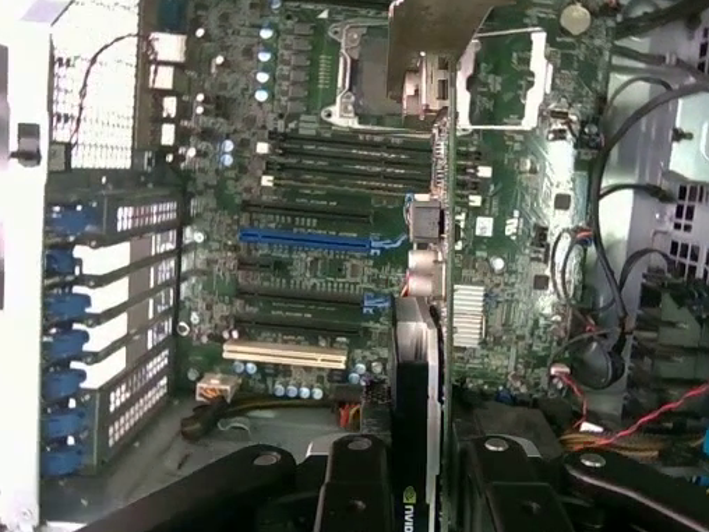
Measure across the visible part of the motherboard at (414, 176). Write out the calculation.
Actual size ≈ 27.6 cm
Edge pixels: (183, 152), (585, 194)
Apparent size = sqrt((585 - 183)^2 + (194 - 152)^2) = 404 px
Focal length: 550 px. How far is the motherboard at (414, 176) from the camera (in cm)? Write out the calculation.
Distance = focal length * actual size / apparent size = 550 * 27.6 / 404 = 37.6 cm
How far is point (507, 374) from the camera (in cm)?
39.5
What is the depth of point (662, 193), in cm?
38.8
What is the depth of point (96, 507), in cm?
26.5
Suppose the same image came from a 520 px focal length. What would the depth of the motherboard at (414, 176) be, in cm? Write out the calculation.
Distance = focal length * actual size / apparent size = 520 * 27.6 / 404 = 35.5 cm
